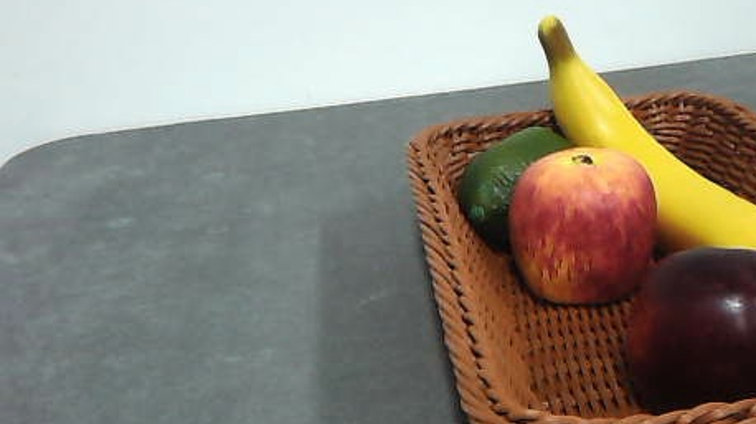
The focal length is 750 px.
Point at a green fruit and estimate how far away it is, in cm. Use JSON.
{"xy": [487, 185], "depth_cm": 39.0}
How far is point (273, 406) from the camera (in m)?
0.33
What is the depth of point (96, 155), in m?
0.63
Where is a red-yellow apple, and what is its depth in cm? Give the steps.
Location: (583, 212)
Opposite edges: (582, 147), (582, 302)
Size in the image = 302 − 147 = 155 px
Real size ≈ 7.2 cm
Depth = focal length × real size / size in the image = 750 × 7.2 / 155 = 34.8 cm
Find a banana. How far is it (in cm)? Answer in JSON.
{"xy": [700, 212], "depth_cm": 35.4}
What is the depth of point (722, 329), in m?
0.26
